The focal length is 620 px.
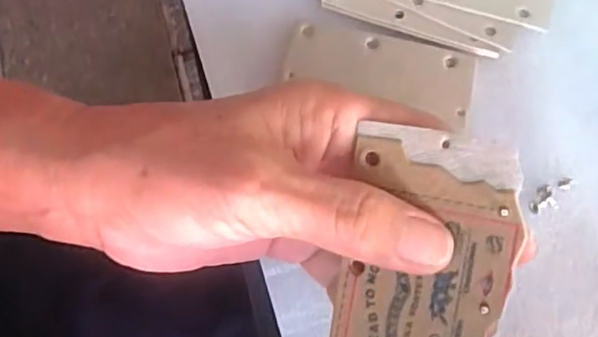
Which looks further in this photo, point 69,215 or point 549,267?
point 549,267

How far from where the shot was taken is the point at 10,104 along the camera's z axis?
0.728ft

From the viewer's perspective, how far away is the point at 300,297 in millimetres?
251

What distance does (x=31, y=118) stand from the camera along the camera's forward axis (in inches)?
8.43

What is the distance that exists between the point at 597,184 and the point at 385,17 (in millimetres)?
119

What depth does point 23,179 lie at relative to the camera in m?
0.21

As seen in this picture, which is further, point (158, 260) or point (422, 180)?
point (158, 260)

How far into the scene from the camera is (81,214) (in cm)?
20.5

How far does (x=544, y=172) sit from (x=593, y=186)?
2.2 cm

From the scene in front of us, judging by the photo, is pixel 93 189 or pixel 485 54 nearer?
pixel 93 189

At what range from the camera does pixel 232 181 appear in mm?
176

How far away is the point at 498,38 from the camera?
0.899 ft

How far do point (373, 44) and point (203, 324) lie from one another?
0.22m

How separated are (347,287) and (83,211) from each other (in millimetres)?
90

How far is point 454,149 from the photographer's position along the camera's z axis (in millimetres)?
192

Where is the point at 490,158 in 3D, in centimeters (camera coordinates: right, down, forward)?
(5.9, -0.3, 18.9)

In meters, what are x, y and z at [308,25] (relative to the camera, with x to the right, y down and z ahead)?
(0.005, -0.066, 0.281)

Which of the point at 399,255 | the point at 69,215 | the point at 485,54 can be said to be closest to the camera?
the point at 399,255

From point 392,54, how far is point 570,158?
9.1 cm

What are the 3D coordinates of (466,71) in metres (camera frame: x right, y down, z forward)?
(0.076, -0.044, 0.273)

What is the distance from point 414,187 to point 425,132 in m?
0.02

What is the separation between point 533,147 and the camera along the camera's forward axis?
264mm

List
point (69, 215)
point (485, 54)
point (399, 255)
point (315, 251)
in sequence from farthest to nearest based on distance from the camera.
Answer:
point (485, 54) → point (315, 251) → point (69, 215) → point (399, 255)
